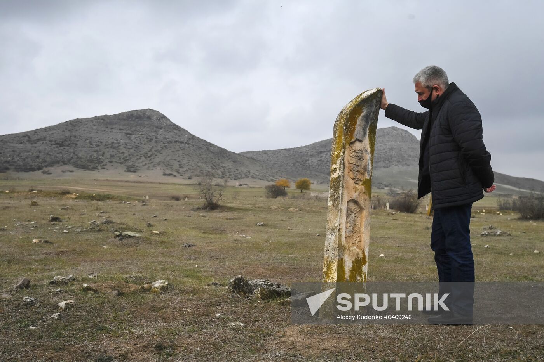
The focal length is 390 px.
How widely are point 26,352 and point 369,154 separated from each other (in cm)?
398

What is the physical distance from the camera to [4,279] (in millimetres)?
6387

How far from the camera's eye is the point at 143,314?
15.2 ft

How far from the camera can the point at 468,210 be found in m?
4.16

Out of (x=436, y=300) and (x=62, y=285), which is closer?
(x=436, y=300)

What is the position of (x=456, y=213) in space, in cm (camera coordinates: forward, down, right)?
(409, 34, 192)

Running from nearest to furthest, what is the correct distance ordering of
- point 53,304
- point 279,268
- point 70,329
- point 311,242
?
point 70,329 → point 53,304 → point 279,268 → point 311,242

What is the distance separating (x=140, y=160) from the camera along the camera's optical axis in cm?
7862

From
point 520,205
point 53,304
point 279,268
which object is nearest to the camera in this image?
point 53,304

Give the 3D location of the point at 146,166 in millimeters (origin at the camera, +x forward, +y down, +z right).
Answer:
(75625, -2759, -24121)

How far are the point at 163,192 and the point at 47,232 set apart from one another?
88.0 feet

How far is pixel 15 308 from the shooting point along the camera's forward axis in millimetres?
4605

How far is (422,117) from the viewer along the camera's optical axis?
483cm

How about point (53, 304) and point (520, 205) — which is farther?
point (520, 205)

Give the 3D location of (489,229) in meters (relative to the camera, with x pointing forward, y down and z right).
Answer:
(16.09, 1.97, 8.89)

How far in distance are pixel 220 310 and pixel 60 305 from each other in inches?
74.0

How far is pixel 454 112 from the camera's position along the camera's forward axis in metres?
4.06

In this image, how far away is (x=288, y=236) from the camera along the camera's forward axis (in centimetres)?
1348

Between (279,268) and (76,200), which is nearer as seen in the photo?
(279,268)

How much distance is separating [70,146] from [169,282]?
268ft

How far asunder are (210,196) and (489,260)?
1511 cm

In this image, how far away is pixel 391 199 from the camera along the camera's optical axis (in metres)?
29.4

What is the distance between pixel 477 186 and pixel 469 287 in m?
1.03
